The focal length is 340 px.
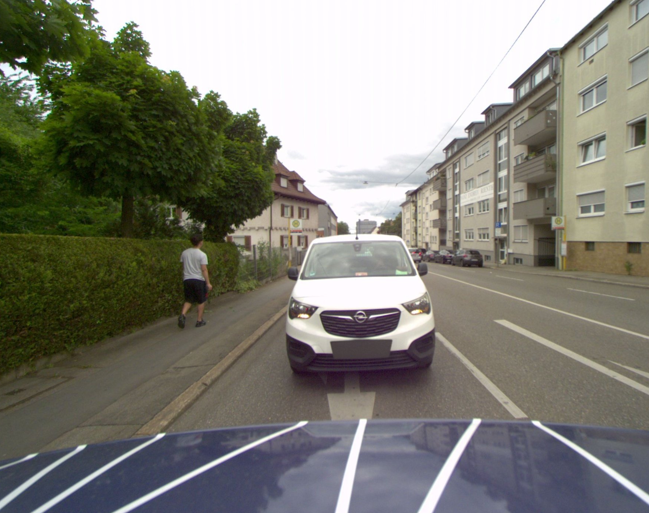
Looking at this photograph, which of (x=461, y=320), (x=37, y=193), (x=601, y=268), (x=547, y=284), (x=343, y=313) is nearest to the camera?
(x=343, y=313)

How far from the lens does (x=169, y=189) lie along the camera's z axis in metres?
6.24

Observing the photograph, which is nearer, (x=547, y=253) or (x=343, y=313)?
(x=343, y=313)

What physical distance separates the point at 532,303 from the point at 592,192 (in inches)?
494

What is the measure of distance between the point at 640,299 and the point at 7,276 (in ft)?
46.0

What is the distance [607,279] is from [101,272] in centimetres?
1871

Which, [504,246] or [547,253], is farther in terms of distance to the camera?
[504,246]

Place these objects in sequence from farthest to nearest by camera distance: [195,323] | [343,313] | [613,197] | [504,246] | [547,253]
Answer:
[504,246], [547,253], [613,197], [195,323], [343,313]

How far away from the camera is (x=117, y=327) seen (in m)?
5.76

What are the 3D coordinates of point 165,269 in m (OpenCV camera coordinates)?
(-2.98, 0.24, 6.91)

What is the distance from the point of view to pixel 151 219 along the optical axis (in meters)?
11.6

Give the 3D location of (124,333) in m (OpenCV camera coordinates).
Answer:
(-3.23, 1.26, 6.01)

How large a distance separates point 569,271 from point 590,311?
13.5 metres

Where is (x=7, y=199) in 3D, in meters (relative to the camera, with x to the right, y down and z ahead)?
(-8.81, -1.61, 10.67)

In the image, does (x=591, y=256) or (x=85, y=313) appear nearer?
(x=85, y=313)

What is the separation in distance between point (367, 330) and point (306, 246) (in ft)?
107

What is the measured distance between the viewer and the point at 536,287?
485 inches

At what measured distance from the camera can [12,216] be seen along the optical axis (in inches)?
348

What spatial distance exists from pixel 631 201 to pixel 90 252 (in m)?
20.1

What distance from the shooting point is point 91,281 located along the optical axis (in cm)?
511

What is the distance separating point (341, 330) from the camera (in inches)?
138

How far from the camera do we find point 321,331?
3483mm

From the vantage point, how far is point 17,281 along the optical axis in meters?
4.13
